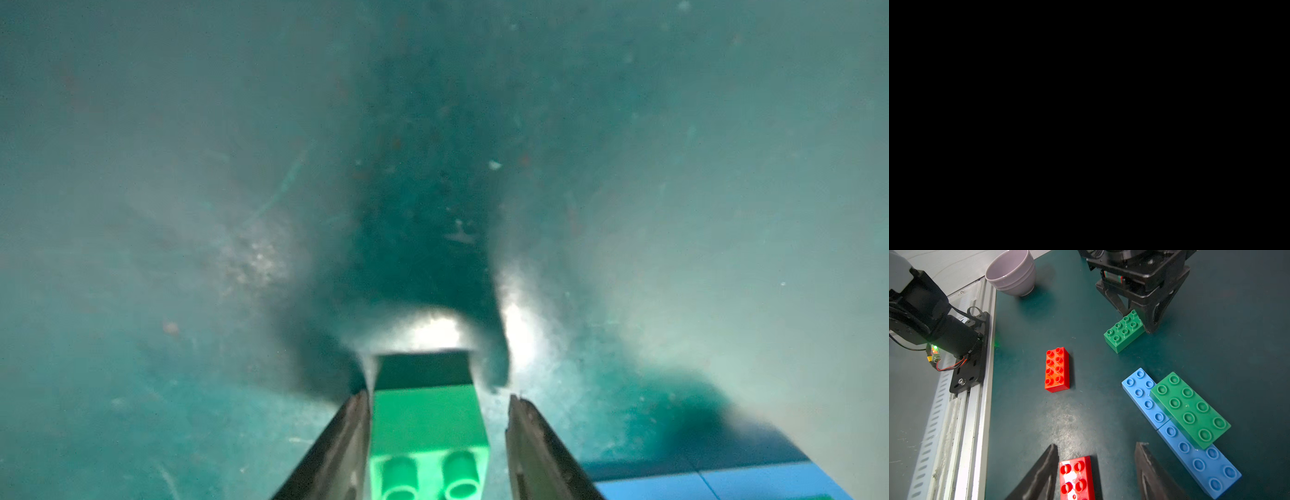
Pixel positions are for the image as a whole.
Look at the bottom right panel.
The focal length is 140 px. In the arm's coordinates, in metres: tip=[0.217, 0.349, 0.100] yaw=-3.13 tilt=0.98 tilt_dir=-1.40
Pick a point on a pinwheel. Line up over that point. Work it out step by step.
Pinwheel: at (1190, 410)
Going straight down, the gripper lands at: (1108, 454)
Offset right in the picture ≈ 0.086 m
Offset up in the picture ≈ 0.037 m
Picture right, in the arm's axes = (cos(yaw), sin(yaw)) = (cos(-3.13), sin(-3.13)) = (-1.000, -0.012)
Picture up, in the arm's axes = (-sin(yaw), cos(yaw)) = (0.012, -1.000)
Move = offset right × picture right + offset up × picture up = 0.086 × (-1.000, -0.012) + 0.037 × (0.012, -1.000) = (-0.086, -0.038) m
Target = tip + move = (0.217, 0.349) + (-0.086, -0.038) = (0.131, 0.311) m
Length of the move = √((-0.086)² + (-0.038)²) = 0.094 m
Already lined up (within 0.02 m)? 0.094 ≥ 0.02, so no
